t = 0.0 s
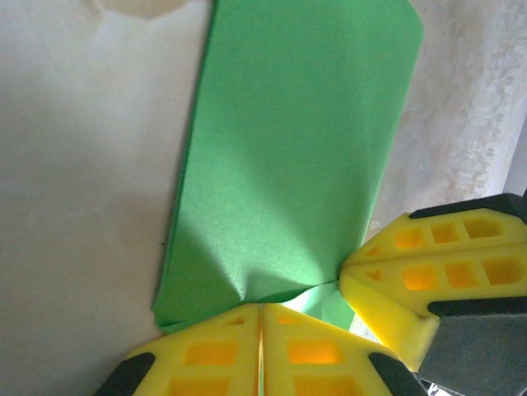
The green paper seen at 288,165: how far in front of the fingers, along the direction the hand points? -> 0.5in
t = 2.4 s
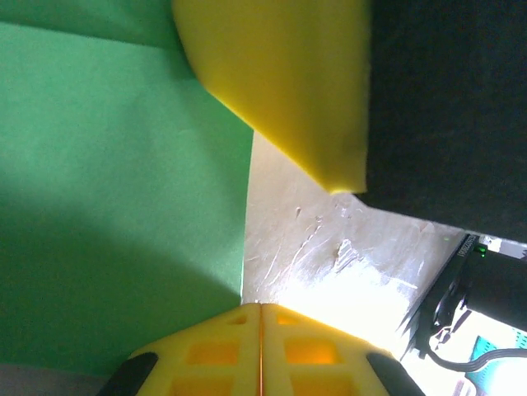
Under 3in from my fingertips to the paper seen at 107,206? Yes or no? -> Yes
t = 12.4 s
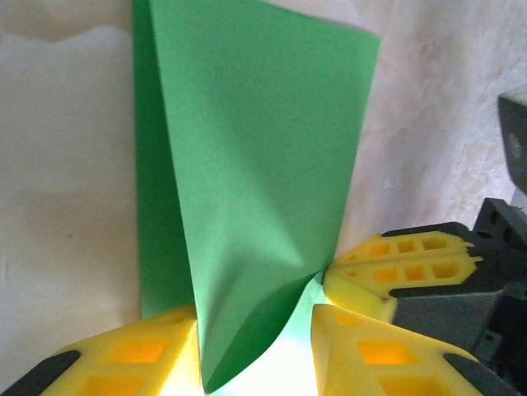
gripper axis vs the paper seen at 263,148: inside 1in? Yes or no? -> No
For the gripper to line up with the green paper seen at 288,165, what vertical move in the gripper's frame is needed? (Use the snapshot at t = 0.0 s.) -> 1.7in up
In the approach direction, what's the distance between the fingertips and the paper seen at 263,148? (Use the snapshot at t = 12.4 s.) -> 1.3in
